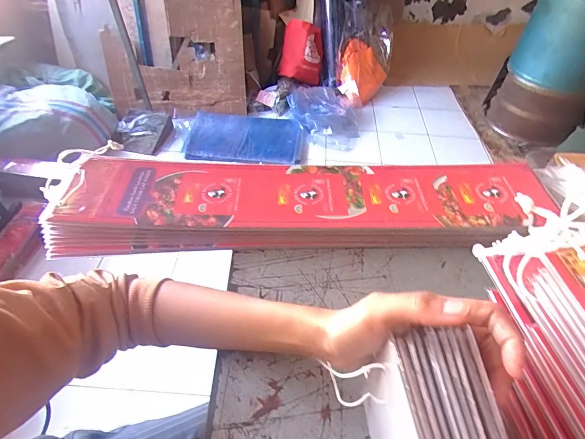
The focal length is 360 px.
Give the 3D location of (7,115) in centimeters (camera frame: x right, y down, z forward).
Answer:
(-123.0, -44.7, 153.5)

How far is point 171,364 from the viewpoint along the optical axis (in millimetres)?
1118

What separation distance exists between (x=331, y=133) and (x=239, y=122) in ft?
1.753

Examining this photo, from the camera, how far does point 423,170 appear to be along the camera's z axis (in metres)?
0.452

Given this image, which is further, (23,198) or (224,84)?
(224,84)

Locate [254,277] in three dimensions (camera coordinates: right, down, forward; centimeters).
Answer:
(-4.0, 6.1, 37.7)

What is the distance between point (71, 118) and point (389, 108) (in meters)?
1.727

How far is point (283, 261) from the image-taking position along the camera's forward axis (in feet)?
1.284

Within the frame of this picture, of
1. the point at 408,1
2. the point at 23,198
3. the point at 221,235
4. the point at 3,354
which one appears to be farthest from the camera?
the point at 408,1

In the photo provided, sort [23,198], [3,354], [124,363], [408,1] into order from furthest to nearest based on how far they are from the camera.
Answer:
[408,1] → [23,198] → [124,363] → [3,354]

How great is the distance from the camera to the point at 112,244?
1.303 ft

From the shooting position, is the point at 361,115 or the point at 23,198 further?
the point at 361,115

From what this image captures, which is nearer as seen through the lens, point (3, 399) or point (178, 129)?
point (3, 399)

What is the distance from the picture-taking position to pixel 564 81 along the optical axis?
70.45 inches

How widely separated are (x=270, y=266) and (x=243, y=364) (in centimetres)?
10.8

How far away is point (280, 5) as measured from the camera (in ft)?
6.700

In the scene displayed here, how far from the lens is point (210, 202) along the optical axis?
0.407 metres

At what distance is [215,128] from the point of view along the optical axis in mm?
2042

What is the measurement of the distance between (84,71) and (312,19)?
1.329m

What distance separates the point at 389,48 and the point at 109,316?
7.504 feet

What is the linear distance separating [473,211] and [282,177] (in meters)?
0.224

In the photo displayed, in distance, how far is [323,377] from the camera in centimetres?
30.7

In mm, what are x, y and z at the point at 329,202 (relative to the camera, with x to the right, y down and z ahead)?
(42, -20, 410)
